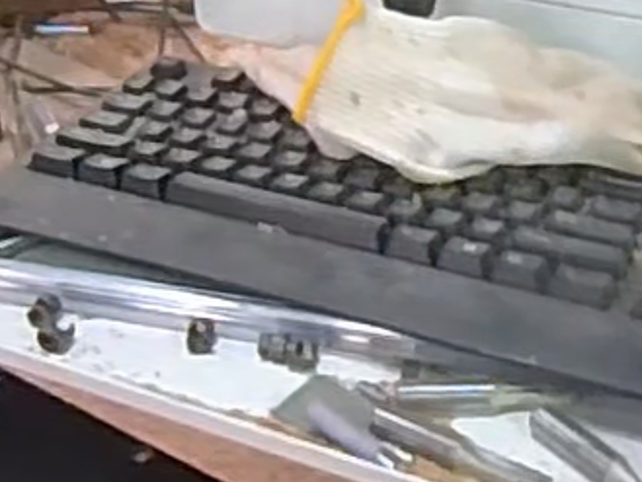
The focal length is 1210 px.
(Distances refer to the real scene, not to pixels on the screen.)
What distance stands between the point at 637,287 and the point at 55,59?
497 millimetres

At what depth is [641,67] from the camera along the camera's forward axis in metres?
0.594

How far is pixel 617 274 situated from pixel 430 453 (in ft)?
0.367

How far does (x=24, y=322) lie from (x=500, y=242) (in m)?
0.207

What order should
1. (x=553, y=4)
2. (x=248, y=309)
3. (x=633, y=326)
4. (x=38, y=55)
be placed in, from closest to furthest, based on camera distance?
1. (x=633, y=326)
2. (x=248, y=309)
3. (x=553, y=4)
4. (x=38, y=55)

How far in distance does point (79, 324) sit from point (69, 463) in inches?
10.82

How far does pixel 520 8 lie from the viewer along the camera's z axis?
23.62 inches

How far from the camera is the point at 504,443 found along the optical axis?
18.30 inches

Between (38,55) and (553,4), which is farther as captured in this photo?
(38,55)

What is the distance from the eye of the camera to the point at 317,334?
1.688 feet

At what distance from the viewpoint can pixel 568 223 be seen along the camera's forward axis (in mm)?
524

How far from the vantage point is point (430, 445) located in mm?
458

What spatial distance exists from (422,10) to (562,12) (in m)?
0.073

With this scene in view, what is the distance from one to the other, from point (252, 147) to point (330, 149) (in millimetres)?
41

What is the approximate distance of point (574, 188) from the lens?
0.548 m

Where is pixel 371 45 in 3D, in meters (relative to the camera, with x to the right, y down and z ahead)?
(0.023, -0.090, 0.553)

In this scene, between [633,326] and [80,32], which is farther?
[80,32]

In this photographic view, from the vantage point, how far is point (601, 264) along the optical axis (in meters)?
0.502

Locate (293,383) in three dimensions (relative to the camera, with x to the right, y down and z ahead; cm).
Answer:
(-1.1, 5.7, 49.9)

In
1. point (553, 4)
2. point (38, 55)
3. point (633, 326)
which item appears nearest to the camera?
point (633, 326)

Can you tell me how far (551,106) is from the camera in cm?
53.4

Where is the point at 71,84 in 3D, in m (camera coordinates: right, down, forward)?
(-0.162, -0.102, 0.793)
